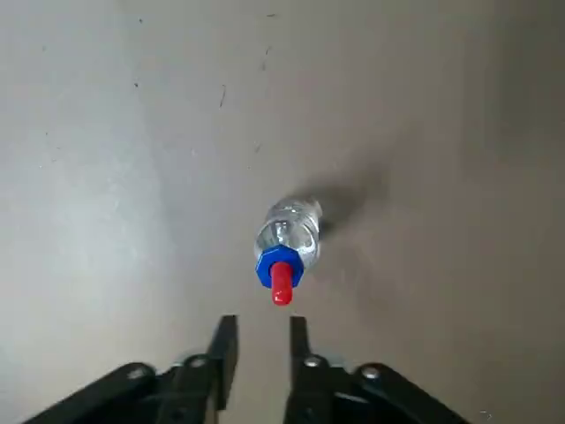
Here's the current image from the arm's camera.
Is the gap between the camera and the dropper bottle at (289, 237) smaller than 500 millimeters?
yes
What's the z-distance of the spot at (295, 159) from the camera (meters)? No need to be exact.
Roughly 0.33 meters.
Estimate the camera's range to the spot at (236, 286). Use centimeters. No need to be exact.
Maybe 39 centimeters.
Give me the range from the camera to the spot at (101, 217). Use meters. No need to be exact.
I'd say 0.37 meters.
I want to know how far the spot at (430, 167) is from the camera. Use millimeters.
Its depth is about 321 millimeters.
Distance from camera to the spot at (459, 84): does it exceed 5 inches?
yes
